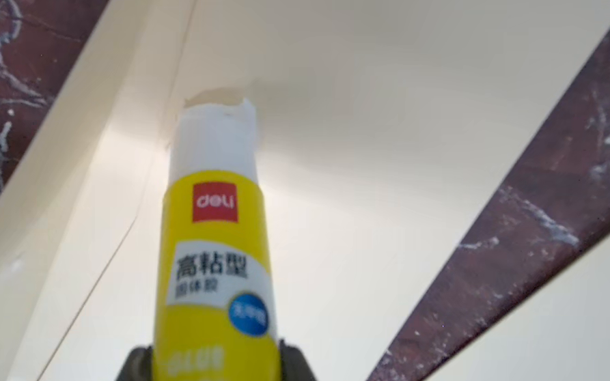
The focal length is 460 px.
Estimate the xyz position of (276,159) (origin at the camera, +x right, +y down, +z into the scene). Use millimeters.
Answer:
(-9, -9, 136)

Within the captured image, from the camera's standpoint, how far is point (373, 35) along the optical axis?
0.124 m

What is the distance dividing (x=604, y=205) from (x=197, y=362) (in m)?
0.131

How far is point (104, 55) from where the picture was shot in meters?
0.115

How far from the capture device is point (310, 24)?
0.394 feet

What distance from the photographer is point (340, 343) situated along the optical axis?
0.554 ft

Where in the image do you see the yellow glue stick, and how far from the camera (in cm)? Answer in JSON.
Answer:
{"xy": [217, 272], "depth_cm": 9.2}

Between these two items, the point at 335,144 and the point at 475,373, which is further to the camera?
the point at 475,373

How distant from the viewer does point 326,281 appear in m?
0.157

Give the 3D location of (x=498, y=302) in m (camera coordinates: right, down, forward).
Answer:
(0.059, 0.031, 0.169)

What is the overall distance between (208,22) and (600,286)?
14.1 centimetres

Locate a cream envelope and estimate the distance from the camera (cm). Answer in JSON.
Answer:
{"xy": [384, 3], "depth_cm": 12.1}

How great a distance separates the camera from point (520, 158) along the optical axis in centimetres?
14.7

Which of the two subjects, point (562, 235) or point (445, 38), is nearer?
point (445, 38)

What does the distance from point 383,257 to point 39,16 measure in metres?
0.121

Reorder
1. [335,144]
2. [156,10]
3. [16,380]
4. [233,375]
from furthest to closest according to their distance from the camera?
[16,380] → [335,144] → [156,10] → [233,375]

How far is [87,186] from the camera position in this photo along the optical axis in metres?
0.131

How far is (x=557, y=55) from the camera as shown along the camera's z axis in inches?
5.30
